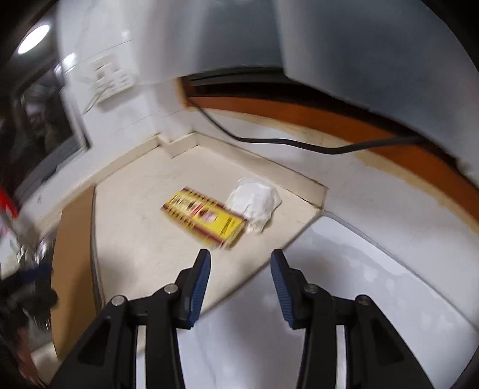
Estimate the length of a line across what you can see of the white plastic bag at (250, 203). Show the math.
True size ≈ 6.1 cm
Endpoints: (232, 191), (270, 217)
Size in the image = √((270 - 232)² + (217 - 191)²) = 46 px
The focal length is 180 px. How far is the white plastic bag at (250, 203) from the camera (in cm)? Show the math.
Distance from the camera = focal length · true size / size in the image = 180 · 6.1 / 46 = 23.9 cm
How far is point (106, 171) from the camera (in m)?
0.48
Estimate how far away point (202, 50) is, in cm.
15.7
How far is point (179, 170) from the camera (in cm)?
41.3
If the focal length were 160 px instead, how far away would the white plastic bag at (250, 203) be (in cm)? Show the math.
Distance from the camera = focal length · true size / size in the image = 160 · 6.1 / 46 = 21.2 cm
